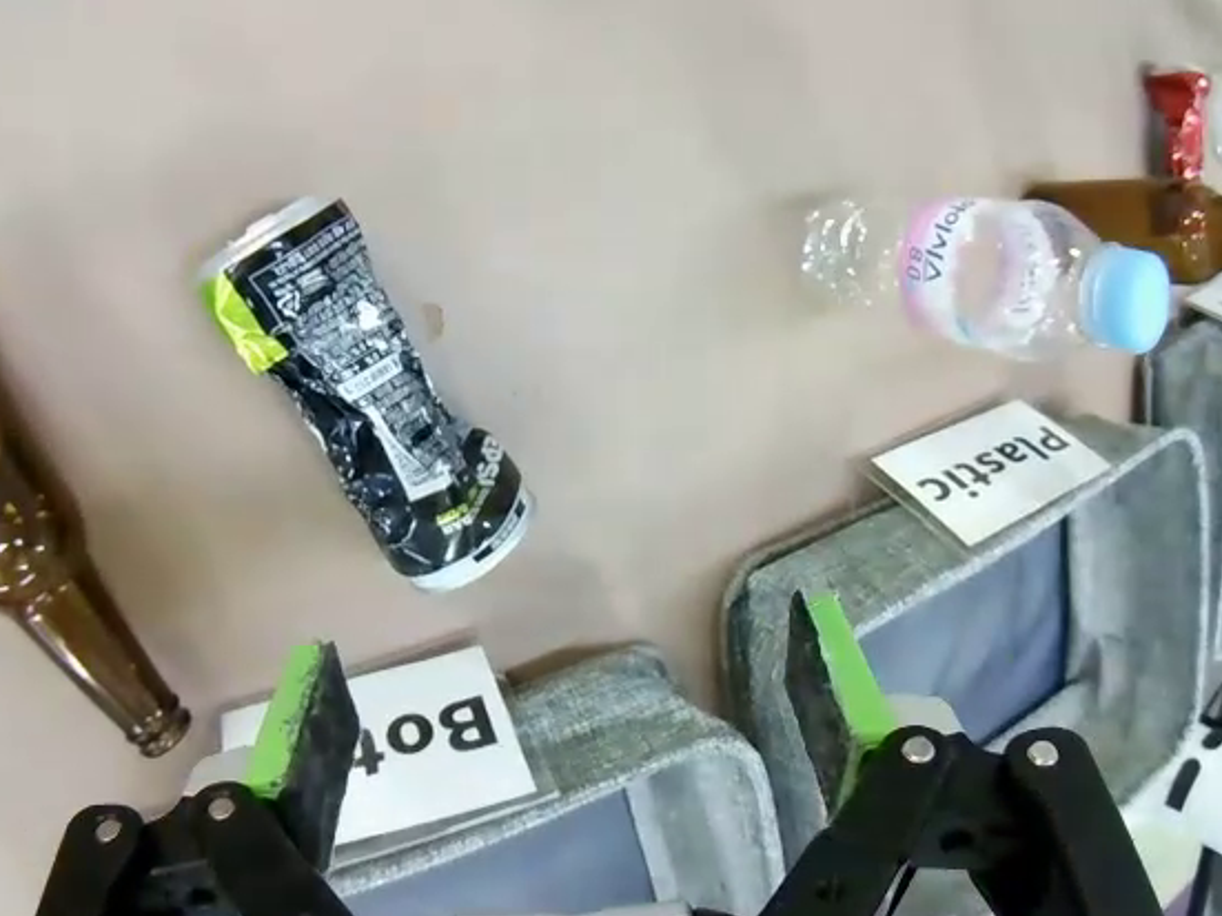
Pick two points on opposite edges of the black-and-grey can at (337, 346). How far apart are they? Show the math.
Actual size ≈ 13.1 cm
Edges: (256, 225), (486, 570)
Size in the image = √((486 - 256)² + (570 - 225)²) = 415 px
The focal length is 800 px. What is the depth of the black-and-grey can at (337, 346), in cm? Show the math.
Depth = focal length × actual size / size in the image = 800 × 13.1 / 415 = 25.3 cm
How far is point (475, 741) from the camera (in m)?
0.276
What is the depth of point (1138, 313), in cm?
19.1
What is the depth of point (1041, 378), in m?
0.409
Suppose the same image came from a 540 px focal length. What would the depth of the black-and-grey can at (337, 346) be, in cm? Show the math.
Depth = focal length × actual size / size in the image = 540 × 13.1 / 415 = 17.0 cm
